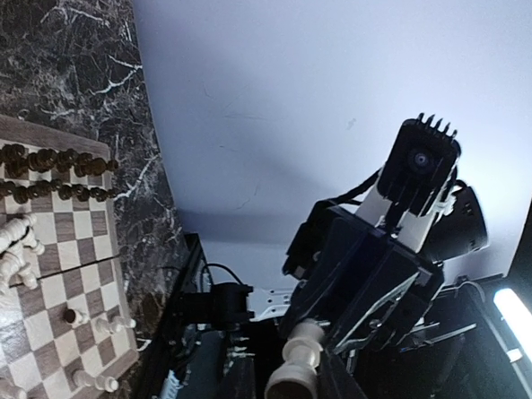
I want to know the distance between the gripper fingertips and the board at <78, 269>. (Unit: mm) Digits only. 279
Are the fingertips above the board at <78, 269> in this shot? no
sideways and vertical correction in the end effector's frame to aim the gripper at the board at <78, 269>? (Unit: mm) 214 to the left; 84 down
